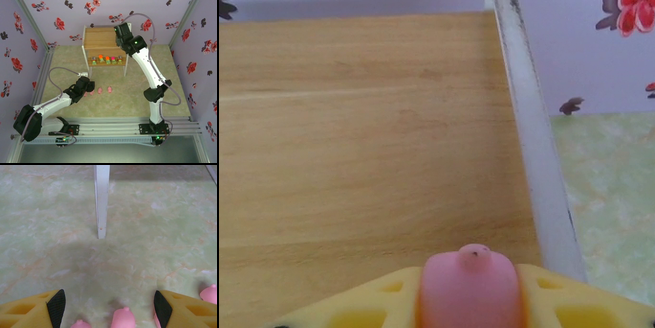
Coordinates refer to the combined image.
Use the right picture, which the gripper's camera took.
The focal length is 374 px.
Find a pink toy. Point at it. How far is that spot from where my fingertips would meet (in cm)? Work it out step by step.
Where the fingertips would meet: pixel (470, 283), depth ≈ 9.3 cm
Pink toy: pixel (470, 309), depth ≈ 7.2 cm
Forward = object depth - fingertip depth = 7.2 - 9.3 = -2.1 cm
Right of the fingertips ≈ 0.0 cm
Down from the fingertips ≈ -0.3 cm
Distance = √(forward² + right² + down²) = √((-2.1)² + 0.0² + (-0.3)²) = 2.1 cm
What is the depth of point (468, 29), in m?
0.195
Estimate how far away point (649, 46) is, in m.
0.473
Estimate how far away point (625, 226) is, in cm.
48.6
